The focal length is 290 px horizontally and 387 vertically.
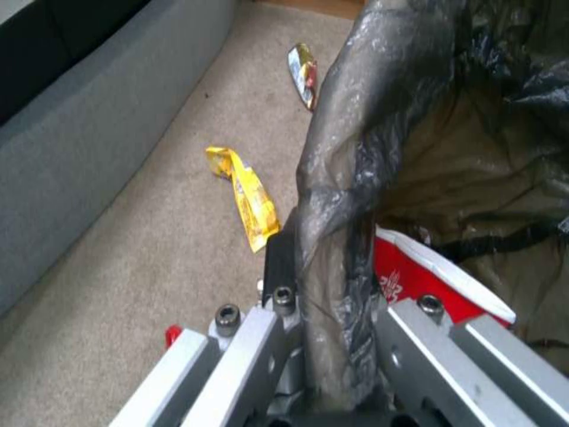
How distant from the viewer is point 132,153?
561 millimetres

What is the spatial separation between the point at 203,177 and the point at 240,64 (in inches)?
12.99

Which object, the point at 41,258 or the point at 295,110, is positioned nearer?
the point at 41,258

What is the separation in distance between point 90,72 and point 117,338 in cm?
30.1

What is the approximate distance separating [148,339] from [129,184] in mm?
250

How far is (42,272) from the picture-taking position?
0.459 meters

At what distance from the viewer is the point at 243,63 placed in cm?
80.6

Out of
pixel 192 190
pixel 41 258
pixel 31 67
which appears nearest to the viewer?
pixel 31 67

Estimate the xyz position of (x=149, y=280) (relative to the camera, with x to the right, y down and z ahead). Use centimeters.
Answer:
(-21.8, 7.7, 48.1)

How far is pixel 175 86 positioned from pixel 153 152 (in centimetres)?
12.1

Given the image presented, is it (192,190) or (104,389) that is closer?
(104,389)

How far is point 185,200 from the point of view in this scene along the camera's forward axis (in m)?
0.564

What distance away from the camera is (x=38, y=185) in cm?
40.6

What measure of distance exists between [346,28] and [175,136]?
62.0cm

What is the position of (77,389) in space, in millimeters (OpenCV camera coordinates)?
(-275, 173, 392)

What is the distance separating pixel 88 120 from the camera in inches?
17.60

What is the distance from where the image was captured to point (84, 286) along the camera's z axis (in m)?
0.465

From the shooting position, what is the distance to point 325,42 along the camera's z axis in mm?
881

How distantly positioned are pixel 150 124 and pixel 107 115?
0.370ft

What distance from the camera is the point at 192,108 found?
2.295 ft

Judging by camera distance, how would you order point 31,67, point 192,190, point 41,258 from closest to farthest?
point 31,67 < point 41,258 < point 192,190

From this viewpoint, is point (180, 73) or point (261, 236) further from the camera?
point (180, 73)

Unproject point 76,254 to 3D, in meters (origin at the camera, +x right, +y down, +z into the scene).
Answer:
(-0.346, 0.046, 0.491)
